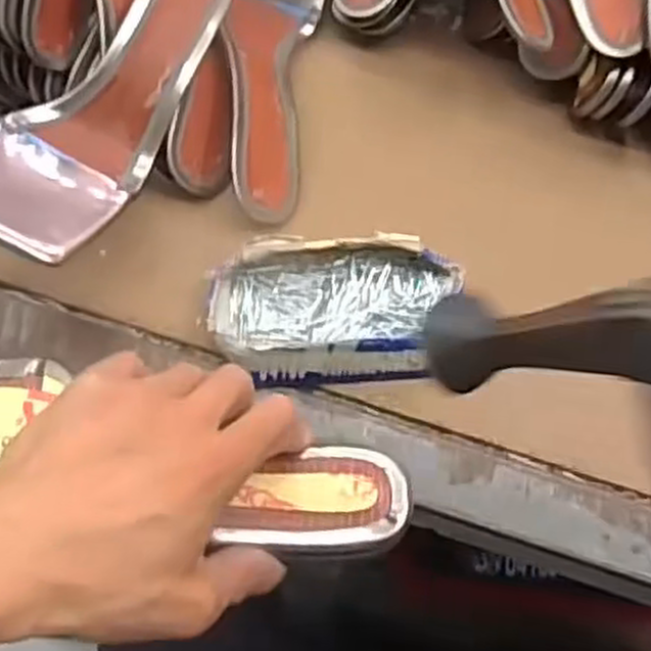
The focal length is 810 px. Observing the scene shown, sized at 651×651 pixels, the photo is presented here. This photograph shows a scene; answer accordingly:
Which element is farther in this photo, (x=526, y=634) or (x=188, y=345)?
(x=526, y=634)

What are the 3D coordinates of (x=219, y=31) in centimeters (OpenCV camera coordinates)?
(-6.4, -17.6, 48.2)

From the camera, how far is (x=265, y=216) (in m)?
0.471

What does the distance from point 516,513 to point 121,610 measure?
21.0 cm

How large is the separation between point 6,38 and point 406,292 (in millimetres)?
266

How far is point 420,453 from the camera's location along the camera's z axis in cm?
42.2

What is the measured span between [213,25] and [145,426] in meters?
0.271

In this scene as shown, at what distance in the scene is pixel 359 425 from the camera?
428mm

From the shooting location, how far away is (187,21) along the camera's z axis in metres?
0.466

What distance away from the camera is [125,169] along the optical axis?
45.4cm

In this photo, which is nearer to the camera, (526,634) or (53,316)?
(53,316)

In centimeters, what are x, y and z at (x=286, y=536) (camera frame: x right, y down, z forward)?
(-1.6, 8.7, 33.9)

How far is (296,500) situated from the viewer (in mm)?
344

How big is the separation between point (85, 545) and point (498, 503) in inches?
8.50

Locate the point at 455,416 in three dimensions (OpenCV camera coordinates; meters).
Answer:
(0.069, 0.048, 0.432)

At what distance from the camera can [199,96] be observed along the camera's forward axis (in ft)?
1.573

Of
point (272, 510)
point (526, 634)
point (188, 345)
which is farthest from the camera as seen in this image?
point (526, 634)

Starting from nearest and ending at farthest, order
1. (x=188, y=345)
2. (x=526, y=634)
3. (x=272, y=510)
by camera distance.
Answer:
1. (x=272, y=510)
2. (x=188, y=345)
3. (x=526, y=634)

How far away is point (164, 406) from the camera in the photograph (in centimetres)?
32.0

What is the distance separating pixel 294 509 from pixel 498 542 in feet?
0.432

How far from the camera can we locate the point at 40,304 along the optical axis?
1.499 ft

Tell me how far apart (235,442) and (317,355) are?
0.363 feet
